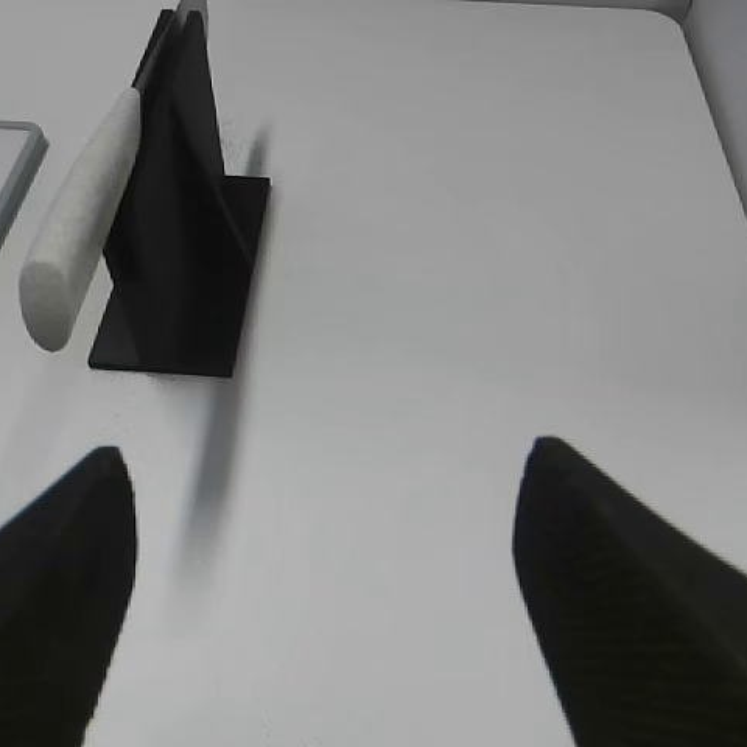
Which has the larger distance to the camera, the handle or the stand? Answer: The stand
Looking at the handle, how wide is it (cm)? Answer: 2.3 cm
